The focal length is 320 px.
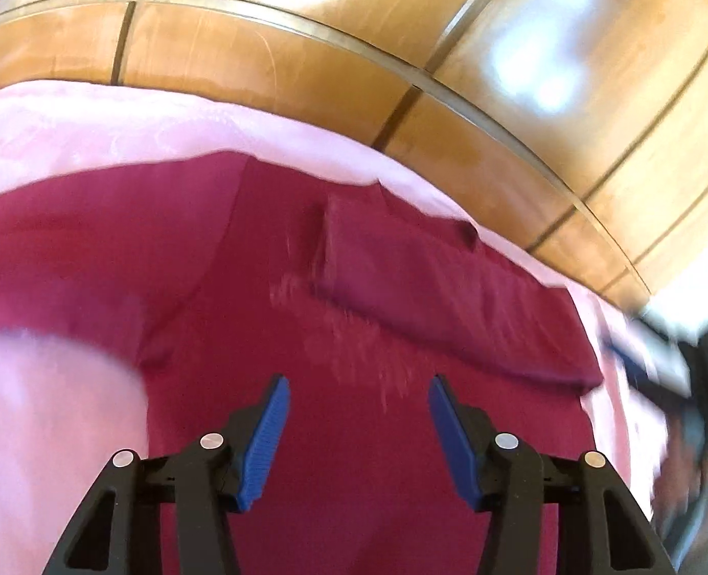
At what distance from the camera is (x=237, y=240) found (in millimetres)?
187

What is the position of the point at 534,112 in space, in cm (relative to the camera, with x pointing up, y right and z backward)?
(26.6, 26.7, -35.9)

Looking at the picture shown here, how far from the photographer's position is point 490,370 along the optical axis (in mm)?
241

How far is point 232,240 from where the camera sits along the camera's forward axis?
0.185 m

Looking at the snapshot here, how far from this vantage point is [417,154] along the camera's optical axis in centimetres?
42.1

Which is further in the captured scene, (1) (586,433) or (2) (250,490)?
(1) (586,433)

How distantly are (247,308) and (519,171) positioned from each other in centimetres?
47.3

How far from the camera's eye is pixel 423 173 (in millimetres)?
445

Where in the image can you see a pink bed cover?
(43, 422)

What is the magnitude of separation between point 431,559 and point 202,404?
15.4 centimetres

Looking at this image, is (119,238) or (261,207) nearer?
(119,238)

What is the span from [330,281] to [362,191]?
123 millimetres

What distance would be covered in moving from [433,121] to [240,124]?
0.255 m

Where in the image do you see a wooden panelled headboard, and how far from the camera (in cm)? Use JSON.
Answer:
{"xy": [309, 64], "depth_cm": 31.5}

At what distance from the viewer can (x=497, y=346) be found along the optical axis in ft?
0.826

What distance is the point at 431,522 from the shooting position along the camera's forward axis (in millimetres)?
141

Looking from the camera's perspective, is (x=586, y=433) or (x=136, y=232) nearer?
(x=136, y=232)

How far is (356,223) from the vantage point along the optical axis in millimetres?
239

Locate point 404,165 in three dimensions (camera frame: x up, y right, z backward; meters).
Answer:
(0.180, 0.073, -0.434)
